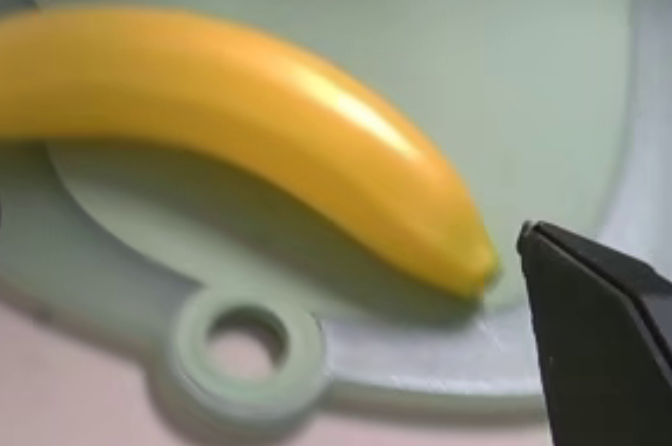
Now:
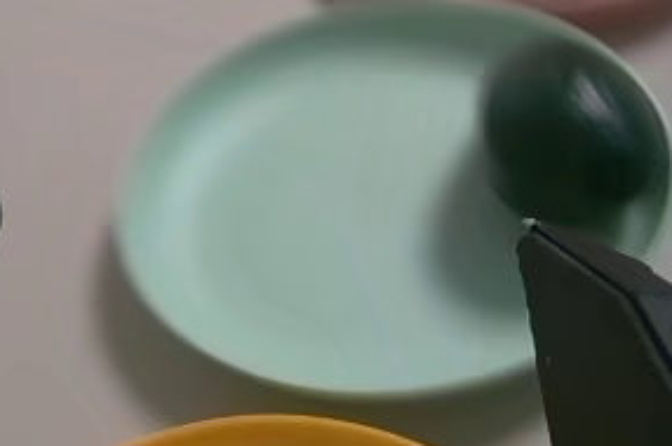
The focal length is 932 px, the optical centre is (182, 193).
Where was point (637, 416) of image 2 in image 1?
on the gripper
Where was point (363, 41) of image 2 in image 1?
out of view
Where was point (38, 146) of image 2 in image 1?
out of view
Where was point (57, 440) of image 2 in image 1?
out of view
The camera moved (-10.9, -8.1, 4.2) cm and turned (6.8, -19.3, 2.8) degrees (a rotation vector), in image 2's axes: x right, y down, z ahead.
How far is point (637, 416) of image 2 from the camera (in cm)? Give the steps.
In image 1: it moves with the camera, so can't triangulate
Depth by eye ~ 9.3 cm
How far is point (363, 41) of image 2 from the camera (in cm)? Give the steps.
In image 1: out of view, so can't triangulate
Depth by eye ~ 37.6 cm
